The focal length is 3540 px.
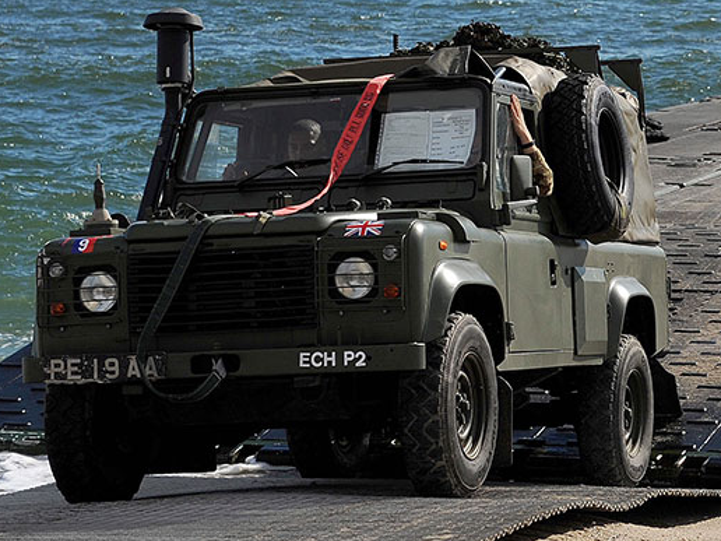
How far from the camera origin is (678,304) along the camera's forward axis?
76.5 feet

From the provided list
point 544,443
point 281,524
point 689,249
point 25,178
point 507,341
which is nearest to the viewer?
point 281,524

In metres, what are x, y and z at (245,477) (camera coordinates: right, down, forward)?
(-0.62, 1.12, 19.15)

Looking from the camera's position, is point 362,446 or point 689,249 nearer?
point 362,446

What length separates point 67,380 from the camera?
14.2m

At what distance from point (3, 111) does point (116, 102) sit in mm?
2928

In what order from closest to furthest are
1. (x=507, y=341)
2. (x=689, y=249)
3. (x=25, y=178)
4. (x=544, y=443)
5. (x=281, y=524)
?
(x=281, y=524)
(x=507, y=341)
(x=544, y=443)
(x=689, y=249)
(x=25, y=178)

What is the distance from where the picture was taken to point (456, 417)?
14093 millimetres

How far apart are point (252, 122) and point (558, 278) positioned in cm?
160

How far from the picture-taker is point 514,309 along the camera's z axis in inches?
607

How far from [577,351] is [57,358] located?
3.45 metres

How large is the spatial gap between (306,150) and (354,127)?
37cm

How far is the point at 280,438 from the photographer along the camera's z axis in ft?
66.7

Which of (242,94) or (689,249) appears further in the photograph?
(689,249)

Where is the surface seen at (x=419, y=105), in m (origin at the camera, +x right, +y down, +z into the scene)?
(0.27, -0.74, 15.89)

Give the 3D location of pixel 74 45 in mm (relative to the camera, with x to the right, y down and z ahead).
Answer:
(-6275, -4940, 77836)

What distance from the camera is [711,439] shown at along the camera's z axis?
1840cm

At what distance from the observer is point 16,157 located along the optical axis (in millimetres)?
58433

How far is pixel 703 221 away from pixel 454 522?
17715 mm

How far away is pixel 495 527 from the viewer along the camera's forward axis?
11.9 metres

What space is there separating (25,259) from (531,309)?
103ft

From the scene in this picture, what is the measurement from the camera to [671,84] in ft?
260

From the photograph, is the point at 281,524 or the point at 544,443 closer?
the point at 281,524
